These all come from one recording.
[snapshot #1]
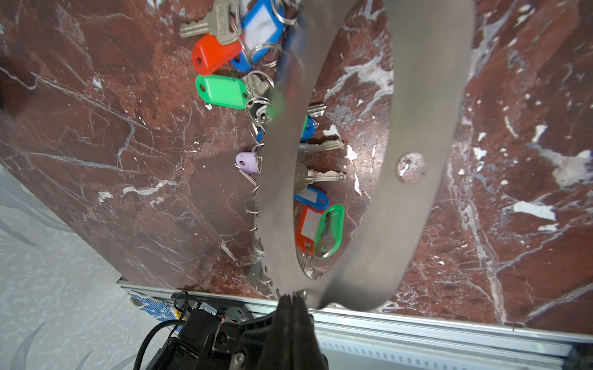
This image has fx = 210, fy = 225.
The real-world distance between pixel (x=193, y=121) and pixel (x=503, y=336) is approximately 393 millimetres.
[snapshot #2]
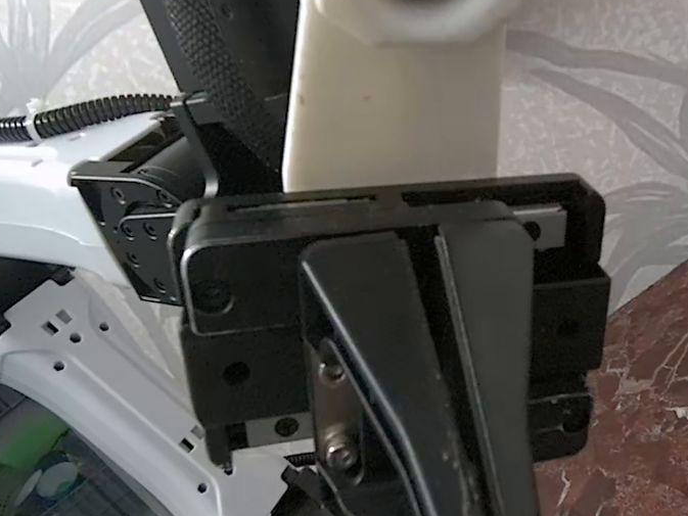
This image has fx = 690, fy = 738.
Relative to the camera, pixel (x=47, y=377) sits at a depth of 446 millimetres.
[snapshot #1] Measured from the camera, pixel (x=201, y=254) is 334 millimetres away.
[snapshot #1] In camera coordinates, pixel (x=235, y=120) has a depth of 182 millimetres.
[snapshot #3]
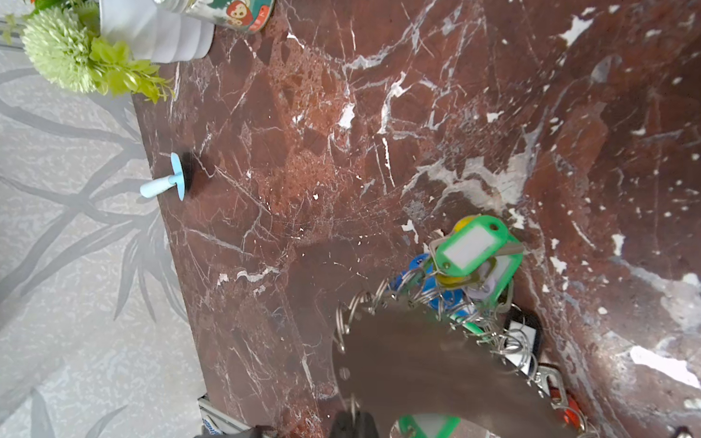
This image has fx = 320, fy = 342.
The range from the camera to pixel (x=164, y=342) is 682 millimetres.
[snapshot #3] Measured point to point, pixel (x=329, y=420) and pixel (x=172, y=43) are 433 millimetres apart.
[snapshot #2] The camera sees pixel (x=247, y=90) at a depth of 218 millimetres.
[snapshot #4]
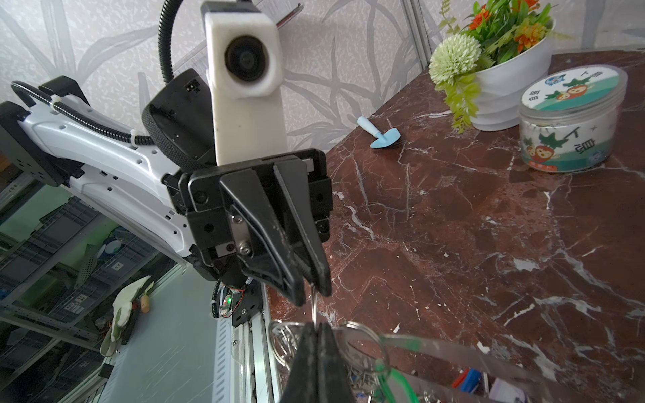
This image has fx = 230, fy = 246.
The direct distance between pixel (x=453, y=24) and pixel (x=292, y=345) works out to 524 millimetres.
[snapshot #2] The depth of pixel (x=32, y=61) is 752 millimetres.
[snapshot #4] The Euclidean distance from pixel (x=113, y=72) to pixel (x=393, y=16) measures 771 millimetres.
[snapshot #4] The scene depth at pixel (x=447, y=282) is 286 millimetres.
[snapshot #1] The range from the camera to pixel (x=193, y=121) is 196 millimetres.
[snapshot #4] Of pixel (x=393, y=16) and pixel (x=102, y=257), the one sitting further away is pixel (x=102, y=257).
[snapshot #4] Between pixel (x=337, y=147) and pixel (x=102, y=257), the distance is 2284 millimetres.
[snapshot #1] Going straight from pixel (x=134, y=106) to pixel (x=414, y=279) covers 334 millimetres.
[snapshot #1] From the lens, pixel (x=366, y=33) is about 124 millimetres away.
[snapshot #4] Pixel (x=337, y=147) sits 700 millimetres from the camera.
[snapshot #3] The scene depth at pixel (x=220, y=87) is 412 millimetres.
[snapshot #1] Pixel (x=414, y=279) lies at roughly 223 millimetres from the camera.
